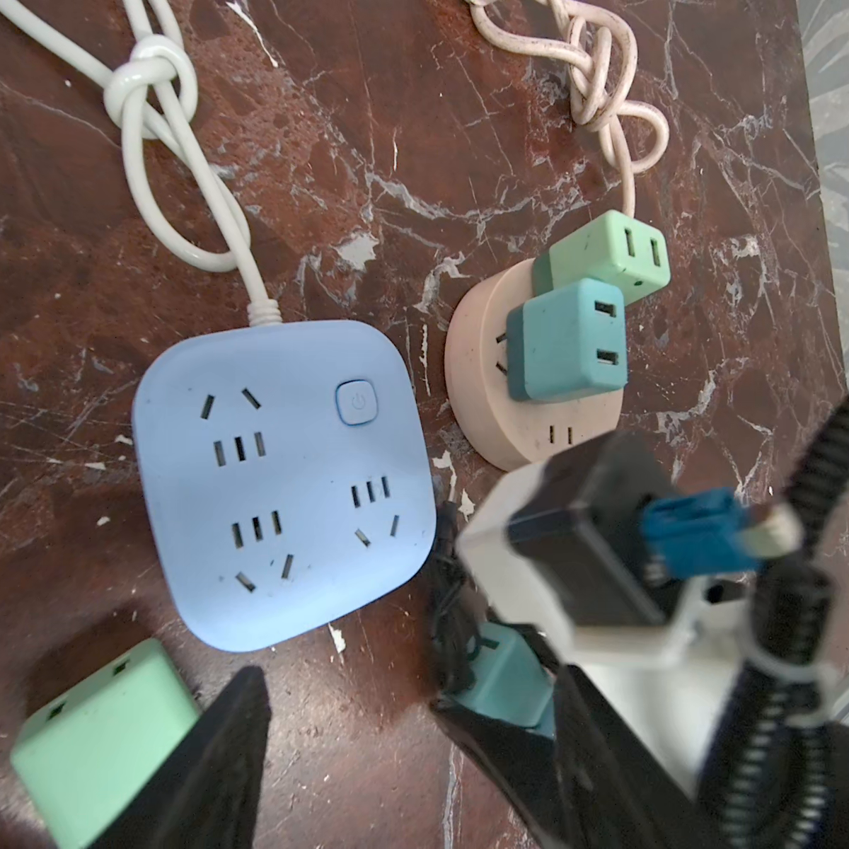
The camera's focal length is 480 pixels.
The light green plug @ (102, 735) sits 134 mm from the camera.
In gripper coordinates, the vertical delta from the gripper's pointing axis to the teal plug @ (565, 331) is 33 mm up.
Relative to the end effector, the light green plug @ (102, 735) falls on the left.
In the wrist camera image, the vertical offset of the light green plug @ (102, 735) from the gripper's pointing line is 46 mm down.
The gap between the jaw tips and the round pink power strip is about 143 mm.
